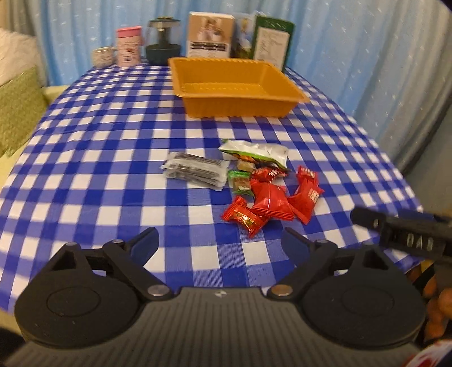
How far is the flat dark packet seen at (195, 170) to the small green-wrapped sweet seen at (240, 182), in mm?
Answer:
My estimate is 60 mm.
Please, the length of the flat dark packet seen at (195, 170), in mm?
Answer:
Roughly 86 mm at its longest.
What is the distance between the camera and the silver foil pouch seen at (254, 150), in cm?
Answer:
Roughly 30.8 cm.
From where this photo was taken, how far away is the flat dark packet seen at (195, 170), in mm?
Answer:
That's 266 mm.
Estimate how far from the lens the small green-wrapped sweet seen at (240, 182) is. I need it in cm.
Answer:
It's about 27.2 cm away.
